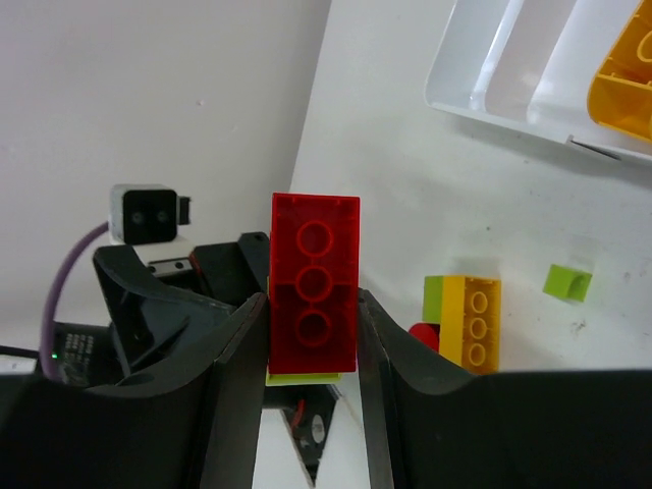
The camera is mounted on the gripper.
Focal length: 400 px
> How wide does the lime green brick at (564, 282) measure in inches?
0.8 inches
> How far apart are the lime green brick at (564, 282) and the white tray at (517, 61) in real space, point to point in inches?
5.1 inches
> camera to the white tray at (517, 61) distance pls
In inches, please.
9.1 inches
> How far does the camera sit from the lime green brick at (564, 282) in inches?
7.9 inches
